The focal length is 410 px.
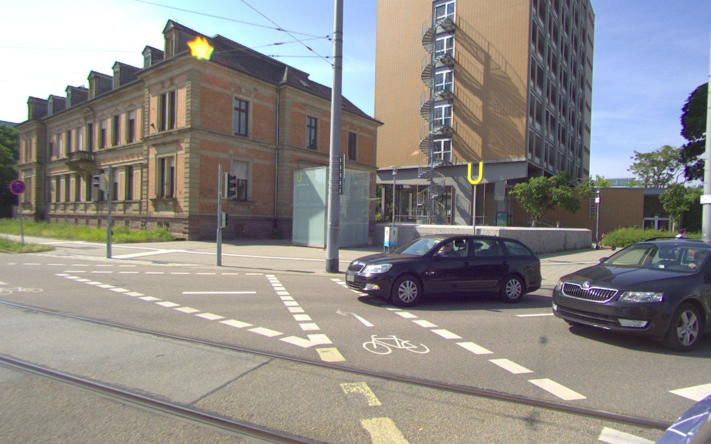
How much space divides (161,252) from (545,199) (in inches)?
1294

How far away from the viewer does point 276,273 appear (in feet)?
42.8

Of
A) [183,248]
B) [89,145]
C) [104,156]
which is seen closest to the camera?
[183,248]

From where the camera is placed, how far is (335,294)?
9.32m

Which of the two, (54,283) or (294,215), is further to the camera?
(294,215)

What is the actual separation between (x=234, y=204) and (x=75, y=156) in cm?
1840

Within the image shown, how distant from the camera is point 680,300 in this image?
5.22m

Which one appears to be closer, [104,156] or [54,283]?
[54,283]

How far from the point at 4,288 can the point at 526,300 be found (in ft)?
35.7

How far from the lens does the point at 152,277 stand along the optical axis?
11.1m

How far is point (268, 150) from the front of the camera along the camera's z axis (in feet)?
97.1

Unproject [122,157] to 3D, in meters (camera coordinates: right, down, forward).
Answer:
(-18.29, -4.87, 32.10)

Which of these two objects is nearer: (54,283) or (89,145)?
(54,283)

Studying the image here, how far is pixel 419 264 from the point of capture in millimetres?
8023

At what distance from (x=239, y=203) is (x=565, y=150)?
46.0 m

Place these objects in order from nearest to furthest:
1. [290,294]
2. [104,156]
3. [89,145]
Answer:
[290,294]
[104,156]
[89,145]

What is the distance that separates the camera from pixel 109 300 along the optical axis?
7487 millimetres

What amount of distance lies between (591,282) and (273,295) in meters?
5.96

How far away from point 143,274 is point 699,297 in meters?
12.4

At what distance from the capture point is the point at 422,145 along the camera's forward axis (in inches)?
1731

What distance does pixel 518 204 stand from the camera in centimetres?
4379

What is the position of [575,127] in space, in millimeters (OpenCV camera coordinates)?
(32652, -13497, 61531)

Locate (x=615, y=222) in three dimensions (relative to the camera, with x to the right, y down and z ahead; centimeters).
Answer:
(2461, 2, 3929)
